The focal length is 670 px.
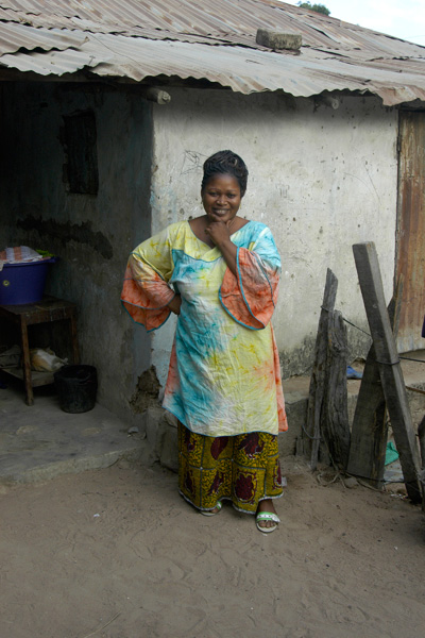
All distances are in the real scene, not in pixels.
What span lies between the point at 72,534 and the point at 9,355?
2.39 metres

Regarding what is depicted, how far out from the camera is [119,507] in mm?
3807

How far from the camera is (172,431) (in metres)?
4.24

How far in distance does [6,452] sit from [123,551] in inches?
48.8

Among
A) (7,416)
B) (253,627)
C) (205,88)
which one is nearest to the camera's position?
(253,627)

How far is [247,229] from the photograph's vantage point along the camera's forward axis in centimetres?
339

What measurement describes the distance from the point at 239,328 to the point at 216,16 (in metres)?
4.14

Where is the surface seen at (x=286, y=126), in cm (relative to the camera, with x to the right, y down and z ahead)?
(51, -134, 464)

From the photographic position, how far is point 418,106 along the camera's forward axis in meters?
5.34

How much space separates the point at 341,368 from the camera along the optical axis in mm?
4203

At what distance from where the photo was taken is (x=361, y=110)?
5031 mm

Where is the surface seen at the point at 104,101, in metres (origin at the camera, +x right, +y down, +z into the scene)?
(-0.72, -1.44, 4.45)

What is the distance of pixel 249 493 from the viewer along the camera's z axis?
3.64 meters

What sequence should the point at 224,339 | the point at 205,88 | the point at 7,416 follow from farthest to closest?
the point at 7,416
the point at 205,88
the point at 224,339

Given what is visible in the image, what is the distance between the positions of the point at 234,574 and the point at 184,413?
0.86 metres

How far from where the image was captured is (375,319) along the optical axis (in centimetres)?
375

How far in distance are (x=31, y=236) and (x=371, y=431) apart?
10.6ft

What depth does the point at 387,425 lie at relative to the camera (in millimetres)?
4160

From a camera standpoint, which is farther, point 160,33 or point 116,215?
point 160,33

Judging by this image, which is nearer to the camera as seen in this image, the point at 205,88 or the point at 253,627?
the point at 253,627

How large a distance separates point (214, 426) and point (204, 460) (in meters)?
0.25

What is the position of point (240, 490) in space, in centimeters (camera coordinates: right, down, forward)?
(15, 94, 365)
